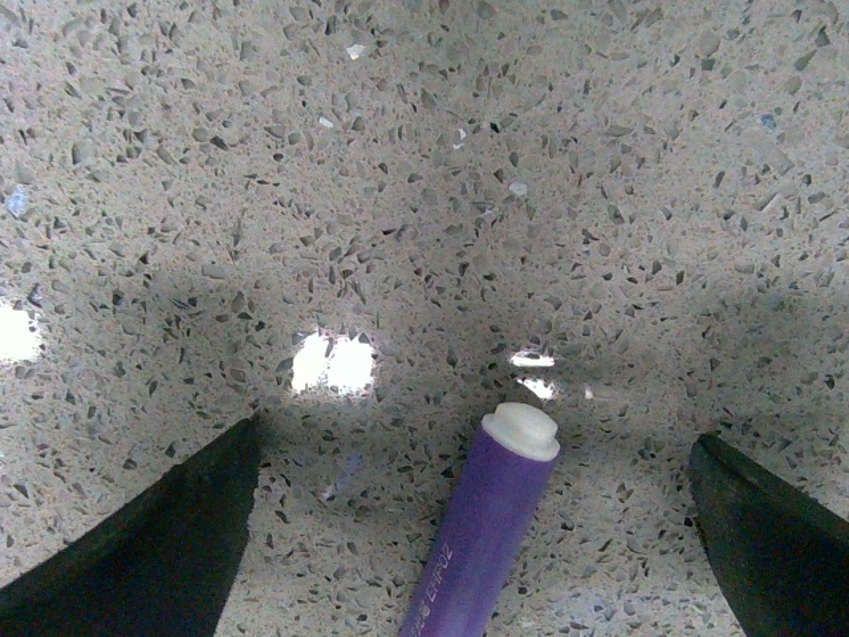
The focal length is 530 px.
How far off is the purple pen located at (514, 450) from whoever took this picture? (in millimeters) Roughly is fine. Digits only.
95

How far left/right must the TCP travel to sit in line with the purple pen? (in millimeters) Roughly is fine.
7 to the right

